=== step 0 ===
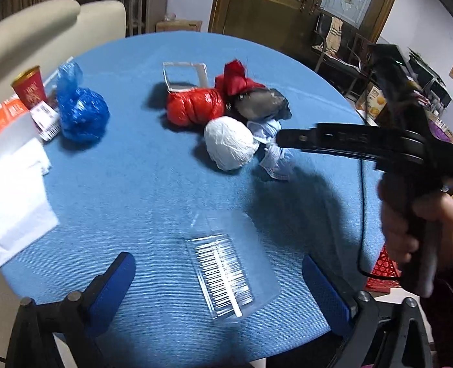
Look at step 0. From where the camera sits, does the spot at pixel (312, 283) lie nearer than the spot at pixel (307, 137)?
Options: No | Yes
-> Yes
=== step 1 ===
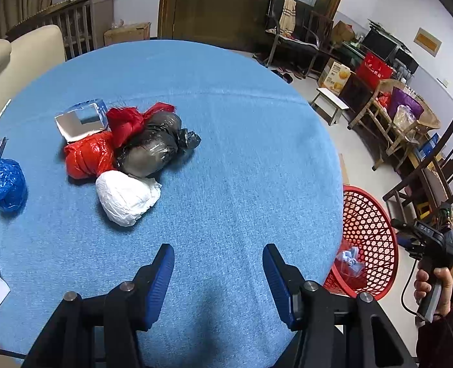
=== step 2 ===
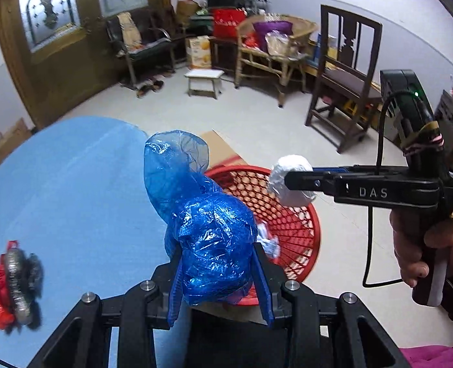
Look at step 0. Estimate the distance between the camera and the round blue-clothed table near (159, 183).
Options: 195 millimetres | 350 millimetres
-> 195 millimetres
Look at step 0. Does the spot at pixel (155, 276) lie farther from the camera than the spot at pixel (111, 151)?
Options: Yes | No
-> No
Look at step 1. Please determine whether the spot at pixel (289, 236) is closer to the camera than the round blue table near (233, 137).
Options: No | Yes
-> Yes
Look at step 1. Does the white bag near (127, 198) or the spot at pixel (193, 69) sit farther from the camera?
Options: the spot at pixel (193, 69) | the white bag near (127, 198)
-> the spot at pixel (193, 69)
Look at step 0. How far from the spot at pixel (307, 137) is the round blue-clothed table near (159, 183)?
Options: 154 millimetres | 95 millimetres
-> 154 millimetres
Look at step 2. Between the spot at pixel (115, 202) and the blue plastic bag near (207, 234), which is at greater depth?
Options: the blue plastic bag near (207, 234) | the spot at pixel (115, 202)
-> the spot at pixel (115, 202)
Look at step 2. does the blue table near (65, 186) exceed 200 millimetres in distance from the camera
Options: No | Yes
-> Yes
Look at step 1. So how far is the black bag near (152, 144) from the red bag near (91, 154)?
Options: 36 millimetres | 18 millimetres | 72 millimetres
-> 72 millimetres
